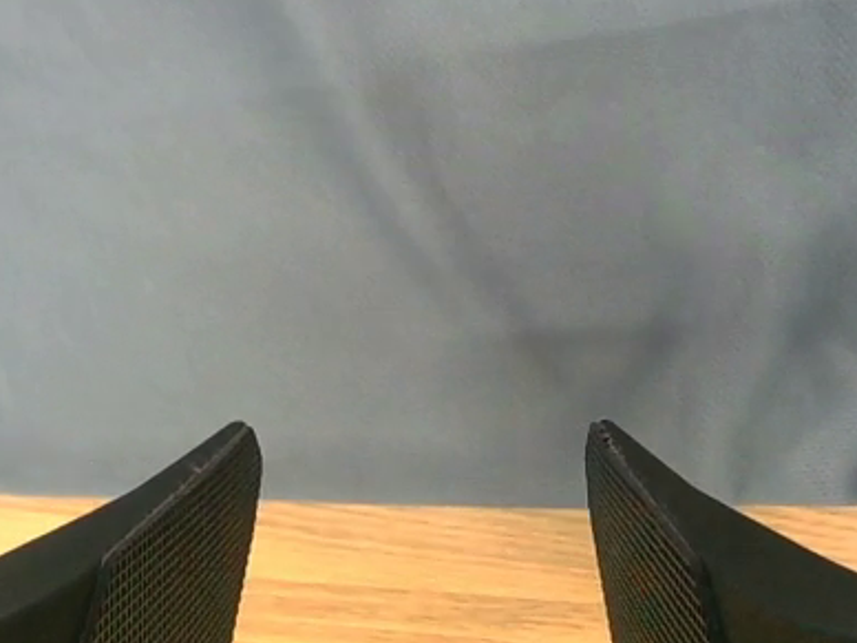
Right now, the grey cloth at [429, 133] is 7.4 cm from the gripper tips.
